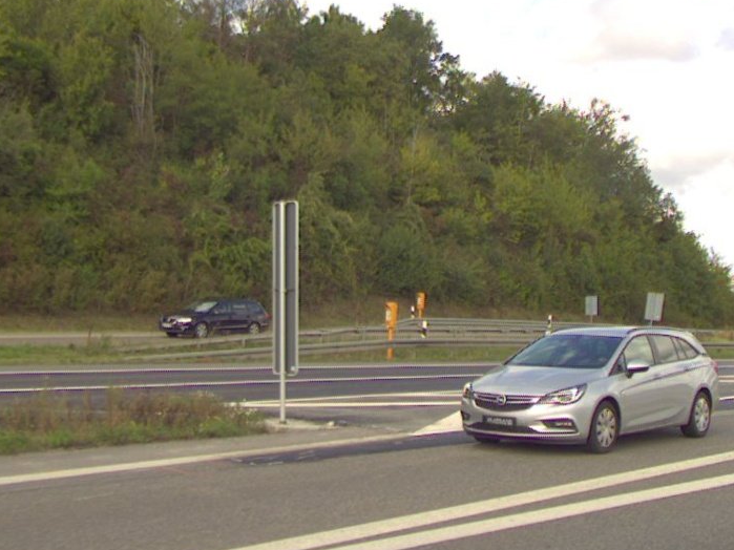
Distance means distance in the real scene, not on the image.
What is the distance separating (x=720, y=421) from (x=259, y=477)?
9189 millimetres

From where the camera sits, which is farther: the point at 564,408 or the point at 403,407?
the point at 403,407

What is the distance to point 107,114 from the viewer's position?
53.4m

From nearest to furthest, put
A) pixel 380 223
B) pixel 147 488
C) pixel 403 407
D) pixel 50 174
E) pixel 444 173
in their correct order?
pixel 147 488 → pixel 403 407 → pixel 50 174 → pixel 380 223 → pixel 444 173

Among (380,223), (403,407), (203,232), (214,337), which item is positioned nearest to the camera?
(403,407)

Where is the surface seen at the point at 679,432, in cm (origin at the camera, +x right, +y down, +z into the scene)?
(428, 210, 1466)

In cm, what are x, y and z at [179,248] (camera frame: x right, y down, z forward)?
(-869, -119, 4758)

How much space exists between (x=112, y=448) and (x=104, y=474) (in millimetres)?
1904

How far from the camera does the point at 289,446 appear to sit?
1222cm

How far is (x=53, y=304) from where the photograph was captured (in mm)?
41298

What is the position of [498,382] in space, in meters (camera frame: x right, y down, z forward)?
(1.60, 1.28, 12.96)

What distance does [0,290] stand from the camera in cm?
3955

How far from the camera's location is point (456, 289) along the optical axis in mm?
66420

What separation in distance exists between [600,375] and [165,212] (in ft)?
131

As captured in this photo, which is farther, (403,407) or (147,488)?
(403,407)

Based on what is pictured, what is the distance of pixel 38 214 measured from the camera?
4441 cm

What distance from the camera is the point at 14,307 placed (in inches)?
1580

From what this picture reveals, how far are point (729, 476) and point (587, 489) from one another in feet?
6.16

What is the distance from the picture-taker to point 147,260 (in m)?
46.8

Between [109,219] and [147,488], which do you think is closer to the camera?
[147,488]

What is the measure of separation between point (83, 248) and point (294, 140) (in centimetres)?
1884

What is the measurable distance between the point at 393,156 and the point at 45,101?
79.0ft

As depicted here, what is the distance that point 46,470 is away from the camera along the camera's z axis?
9.91m
